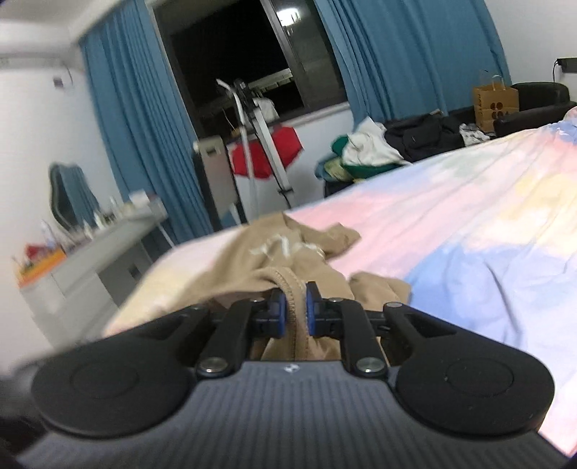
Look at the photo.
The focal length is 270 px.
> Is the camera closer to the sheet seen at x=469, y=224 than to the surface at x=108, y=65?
yes
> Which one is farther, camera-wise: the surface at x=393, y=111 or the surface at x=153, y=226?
the surface at x=153, y=226
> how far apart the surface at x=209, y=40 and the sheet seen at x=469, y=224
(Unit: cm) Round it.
231 centimeters
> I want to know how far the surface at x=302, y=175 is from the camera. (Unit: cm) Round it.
187 centimeters
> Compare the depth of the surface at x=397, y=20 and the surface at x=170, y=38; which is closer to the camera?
the surface at x=397, y=20
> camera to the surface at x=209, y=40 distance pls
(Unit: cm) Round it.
177 centimeters
